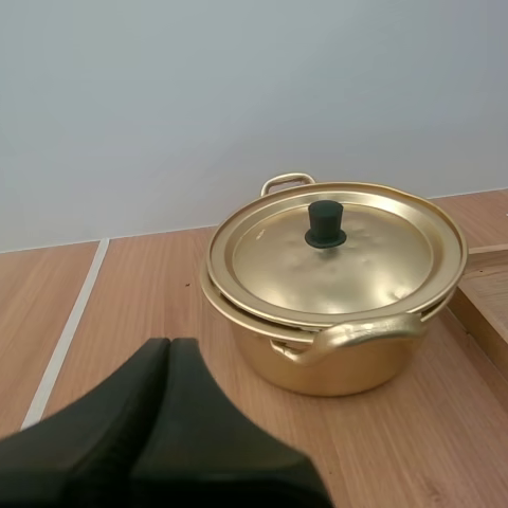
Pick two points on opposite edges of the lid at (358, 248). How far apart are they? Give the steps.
Physical span ≈ 16.7 cm
Endpoints: (208, 272), (461, 232)
Span in the image = √((461 - 208)² + (272 - 232)²) = 256 px
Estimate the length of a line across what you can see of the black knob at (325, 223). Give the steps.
Physical span ≈ 3.2 cm
Endpoints: (325, 200), (325, 248)
Span in the image = 248 - 200 = 48 px
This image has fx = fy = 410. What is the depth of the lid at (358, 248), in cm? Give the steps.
Depth = focal length · physical span / span in the image = 410 · 16.7 / 256 = 26.7 cm
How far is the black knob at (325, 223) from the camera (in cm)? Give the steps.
Depth = focal length · physical span / span in the image = 410 · 3.2 / 48 = 27.3 cm
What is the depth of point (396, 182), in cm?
47.3
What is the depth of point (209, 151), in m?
0.452
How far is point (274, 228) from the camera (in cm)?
31.4
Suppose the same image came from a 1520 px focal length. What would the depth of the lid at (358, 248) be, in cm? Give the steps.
Depth = focal length · physical span / span in the image = 1520 · 16.7 / 256 = 99.2 cm
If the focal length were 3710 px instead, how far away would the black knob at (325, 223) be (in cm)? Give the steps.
Depth = focal length · physical span / span in the image = 3710 · 3.2 / 48 = 247.3 cm
